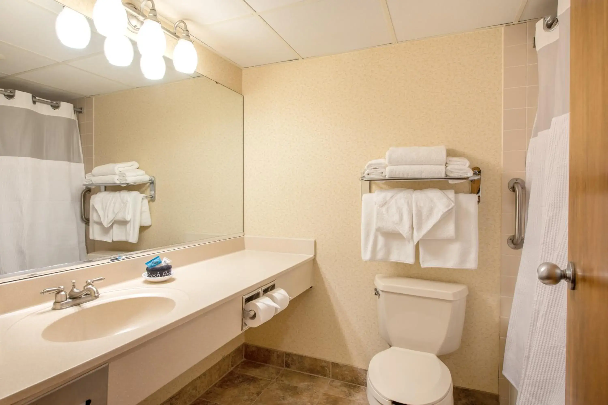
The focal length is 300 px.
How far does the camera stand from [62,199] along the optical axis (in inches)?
46.1

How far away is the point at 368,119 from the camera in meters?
1.81

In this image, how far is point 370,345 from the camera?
72.0 inches

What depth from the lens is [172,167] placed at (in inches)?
65.6

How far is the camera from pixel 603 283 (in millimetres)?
469

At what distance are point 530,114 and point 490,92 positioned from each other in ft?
0.71

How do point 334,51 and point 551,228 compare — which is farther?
point 334,51

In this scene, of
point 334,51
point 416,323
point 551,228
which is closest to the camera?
point 551,228

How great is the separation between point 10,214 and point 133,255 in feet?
1.58

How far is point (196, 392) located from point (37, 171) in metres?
1.43

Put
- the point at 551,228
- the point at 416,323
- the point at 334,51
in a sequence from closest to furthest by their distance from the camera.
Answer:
the point at 551,228 < the point at 416,323 < the point at 334,51

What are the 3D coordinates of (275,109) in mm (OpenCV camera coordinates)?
(-195, -634, 2047)

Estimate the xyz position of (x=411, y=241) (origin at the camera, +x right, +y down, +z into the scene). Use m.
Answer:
(0.56, 0.20, 1.57)

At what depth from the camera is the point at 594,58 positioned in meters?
0.53

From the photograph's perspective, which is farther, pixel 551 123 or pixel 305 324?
pixel 305 324

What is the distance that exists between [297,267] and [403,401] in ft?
2.74

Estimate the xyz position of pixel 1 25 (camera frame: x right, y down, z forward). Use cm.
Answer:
(-99, -58, 98)

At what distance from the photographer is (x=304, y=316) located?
199cm

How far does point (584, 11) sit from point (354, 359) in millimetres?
1885

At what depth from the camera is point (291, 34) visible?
1.66 metres

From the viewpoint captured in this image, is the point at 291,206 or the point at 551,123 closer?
the point at 551,123

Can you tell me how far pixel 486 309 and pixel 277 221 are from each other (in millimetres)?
1312

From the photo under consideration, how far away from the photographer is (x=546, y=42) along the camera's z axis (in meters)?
1.31
